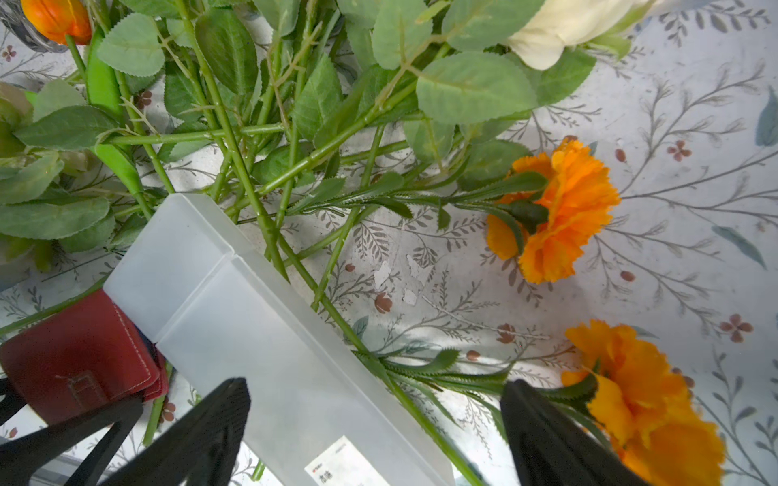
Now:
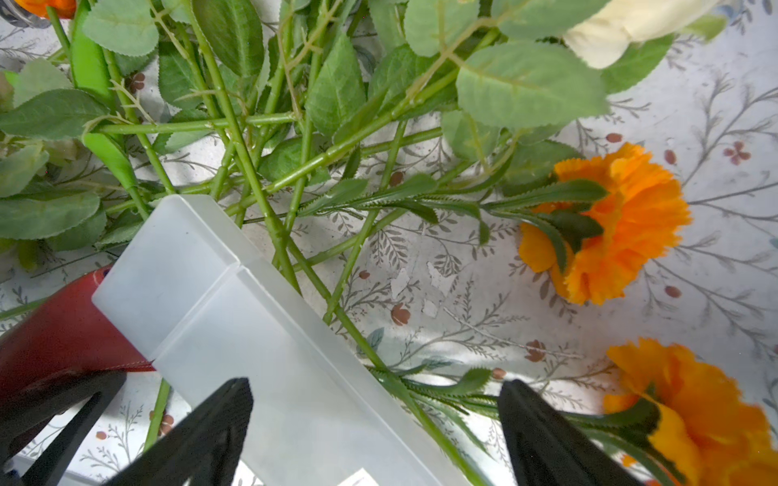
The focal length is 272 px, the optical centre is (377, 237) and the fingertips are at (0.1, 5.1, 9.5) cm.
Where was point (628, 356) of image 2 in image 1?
[582, 336]
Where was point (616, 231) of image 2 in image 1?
[557, 213]
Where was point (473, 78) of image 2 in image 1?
[430, 85]
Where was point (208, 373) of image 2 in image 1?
[207, 354]
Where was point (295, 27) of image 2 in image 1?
[282, 50]
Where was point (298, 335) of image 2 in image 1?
[287, 317]
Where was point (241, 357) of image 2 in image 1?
[236, 342]
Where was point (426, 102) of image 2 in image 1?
[394, 109]
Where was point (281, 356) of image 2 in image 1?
[272, 338]
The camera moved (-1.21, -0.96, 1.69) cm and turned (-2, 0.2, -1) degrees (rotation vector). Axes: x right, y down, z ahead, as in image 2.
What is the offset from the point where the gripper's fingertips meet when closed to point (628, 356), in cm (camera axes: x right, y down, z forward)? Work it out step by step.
Same point in image 1: (582, 336)
Lens distortion: small
Corrected for the turn = (582, 336) rotated by (2, -0.2, 1) degrees = (576, 329)
Shift in x = 576 - 628 = -52 px
Pixels from centre = 576 - 377 = 199 px
Depth = (focal length * move right - pixels from centre * move ahead) / shift = (272 * (-1.21) - 199 * 1.69) / (-52) = (-329.12 - 336.31) / (-52) = -665.43 / (-52) = 12.8 cm
Right of the camera ~ 11.9 cm
Down from the camera ~ 5.2 cm
From the fingertips = (right, down, depth) - fingertips = (11.9, 5.2, 12.8) - (0.1, 5.1, 9.5) = (11.8, 0.1, 3.3) cm
Would closing now pinch that exact spot? no
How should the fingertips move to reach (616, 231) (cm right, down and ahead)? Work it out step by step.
Same point in image 1: (557, 213)
Lens distortion: small
Corrected for the turn = (557, 213) rotated by (2, -0.2, 1) degrees = (557, 207)
Shift in x = 557 - 616 = -59 px
Pixels from centre = 557 - 377 = 180 px
Depth = (focal length * move right - pixels from centre * move ahead) / shift = (272 * (-1.21) - 180 * 1.69) / (-59) = (-329.12 - 304.2) / (-59) = -633.32 / (-59) = 10.7 cm
Right of the camera = (x - centre x) * depth / focal length = (616 - 377) * 10.7 / 272 = 9.4 cm
Down from the camera = (y - centre y) * depth / focal length = (231 - 237) * 10.7 / 272 = -0.2 cm
From the fingertips = (right, down, depth) - fingertips = (9.4, -0.2, 10.7) - (0.1, 5.1, 9.5) = (9.3, -5.3, 1.2) cm
Would closing now pinch that exact spot? no
